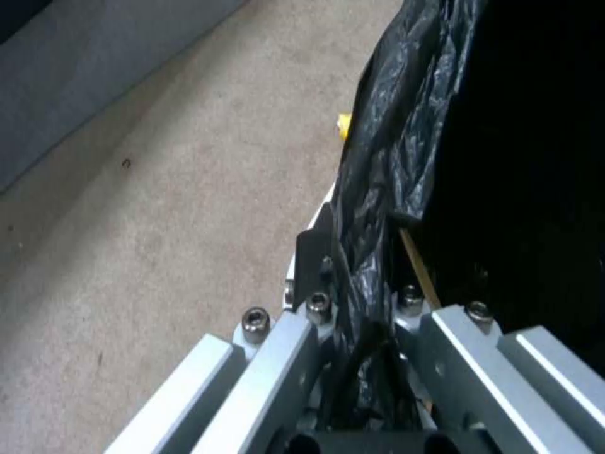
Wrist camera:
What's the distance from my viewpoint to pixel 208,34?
25.8 inches
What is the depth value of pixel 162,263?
18.7 inches
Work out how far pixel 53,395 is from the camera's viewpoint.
17.0 inches
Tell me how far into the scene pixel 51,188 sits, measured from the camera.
22.0 inches
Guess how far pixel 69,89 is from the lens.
21.3 inches
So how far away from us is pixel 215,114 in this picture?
22.3 inches
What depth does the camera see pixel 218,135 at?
21.5 inches
